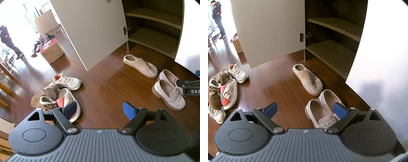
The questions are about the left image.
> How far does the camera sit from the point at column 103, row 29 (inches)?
18.0 inches
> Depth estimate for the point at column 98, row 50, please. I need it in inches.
20.6 inches
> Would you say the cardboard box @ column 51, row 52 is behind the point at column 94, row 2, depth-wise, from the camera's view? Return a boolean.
true
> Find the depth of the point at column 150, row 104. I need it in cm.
45.5 centimetres
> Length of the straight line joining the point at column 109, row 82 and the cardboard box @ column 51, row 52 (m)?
0.744 metres
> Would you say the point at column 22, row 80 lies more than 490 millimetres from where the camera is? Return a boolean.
true
